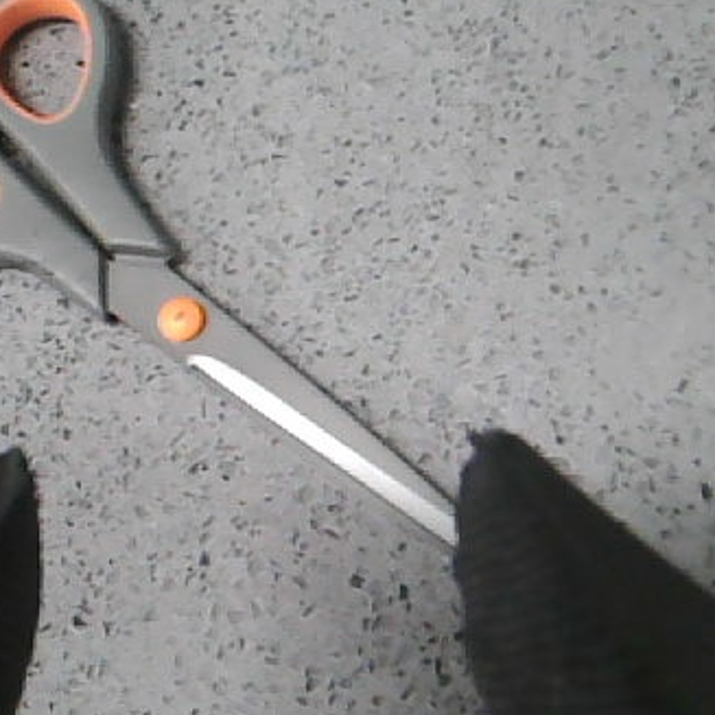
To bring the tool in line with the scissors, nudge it left.
